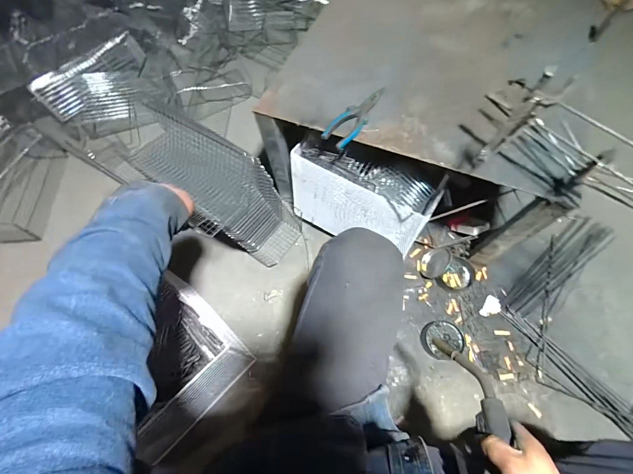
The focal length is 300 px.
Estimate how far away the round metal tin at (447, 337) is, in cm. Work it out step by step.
Edge pixels: (420, 340), (465, 340)
Physical size across the line of sight: about 11.8 cm
Size in pixels = 465 - 420 = 45 px
Distance from the camera = focal length * physical size / size in pixels = 300 * 11.8 / 45 = 78.7 cm
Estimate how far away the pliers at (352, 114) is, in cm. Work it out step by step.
Edge pixels: (321, 138), (384, 87)
Physical size across the line of sight: about 16.6 cm
Size in pixels = sqrt((384 - 321)^2 + (138 - 87)^2) = 81 px
Distance from the camera = focal length * physical size / size in pixels = 300 * 16.6 / 81 = 61.5 cm
